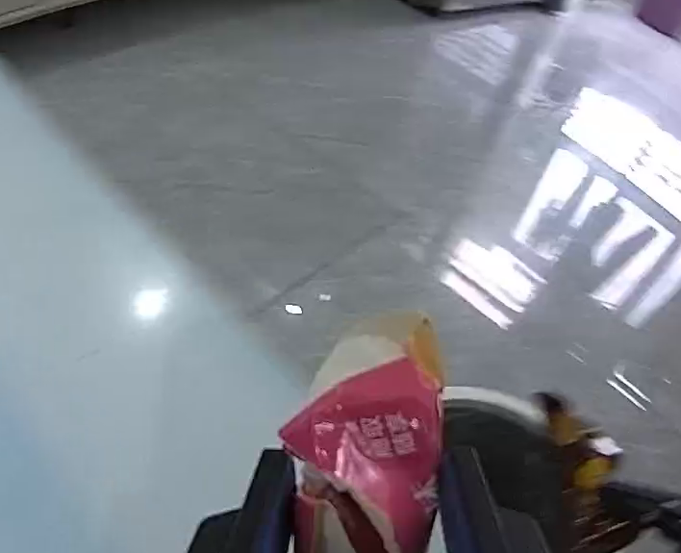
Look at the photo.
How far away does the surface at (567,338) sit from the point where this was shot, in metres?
0.969 m.
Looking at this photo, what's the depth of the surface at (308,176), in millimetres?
1094 mm.
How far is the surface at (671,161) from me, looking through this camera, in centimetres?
166.0 cm.
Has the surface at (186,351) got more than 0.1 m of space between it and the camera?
Yes.
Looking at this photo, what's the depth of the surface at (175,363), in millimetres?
221 mm.
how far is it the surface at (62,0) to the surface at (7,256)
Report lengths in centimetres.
120.1 cm.
